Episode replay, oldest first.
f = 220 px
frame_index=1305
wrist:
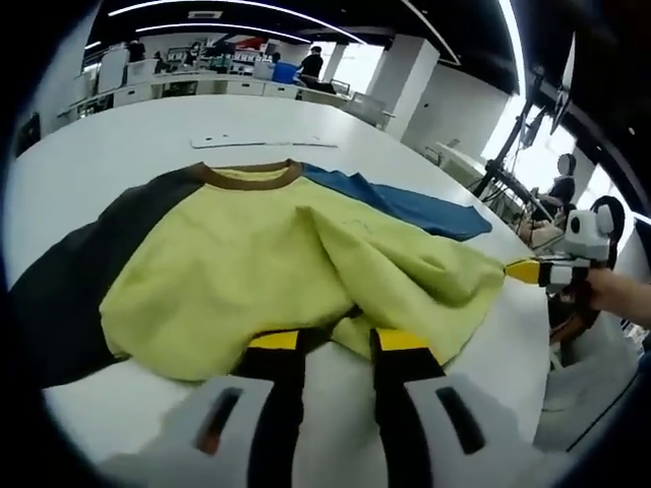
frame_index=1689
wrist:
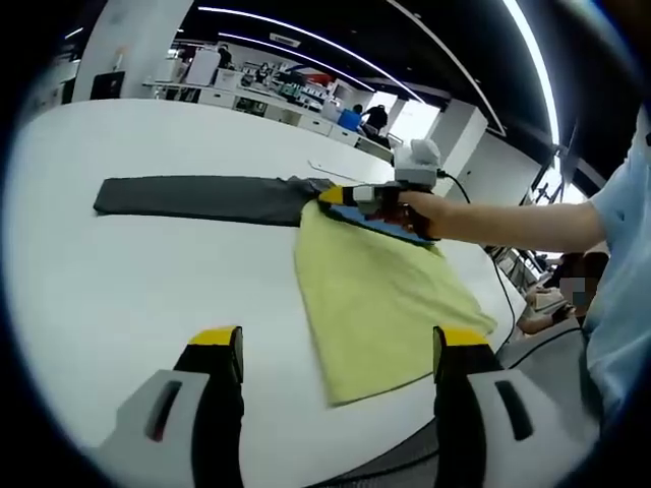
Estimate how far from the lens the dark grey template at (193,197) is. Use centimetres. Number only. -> 24.2
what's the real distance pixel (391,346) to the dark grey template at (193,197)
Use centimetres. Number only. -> 30.6
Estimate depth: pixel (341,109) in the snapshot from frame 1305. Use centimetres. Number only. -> 237.6
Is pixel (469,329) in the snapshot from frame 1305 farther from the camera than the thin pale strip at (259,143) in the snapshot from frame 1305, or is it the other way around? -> thin pale strip at (259,143) in the snapshot from frame 1305
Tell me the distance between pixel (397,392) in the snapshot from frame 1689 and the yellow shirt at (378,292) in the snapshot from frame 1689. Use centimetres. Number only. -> 12.8
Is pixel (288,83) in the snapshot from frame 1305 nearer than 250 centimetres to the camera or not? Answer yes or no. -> yes
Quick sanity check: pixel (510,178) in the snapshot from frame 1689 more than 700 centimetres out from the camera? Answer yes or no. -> no
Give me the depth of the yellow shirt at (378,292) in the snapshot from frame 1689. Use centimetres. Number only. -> 26.0
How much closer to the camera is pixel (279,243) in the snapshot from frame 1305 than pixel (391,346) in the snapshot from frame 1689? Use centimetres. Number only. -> 4.7
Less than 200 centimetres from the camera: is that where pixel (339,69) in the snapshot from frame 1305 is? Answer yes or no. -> no
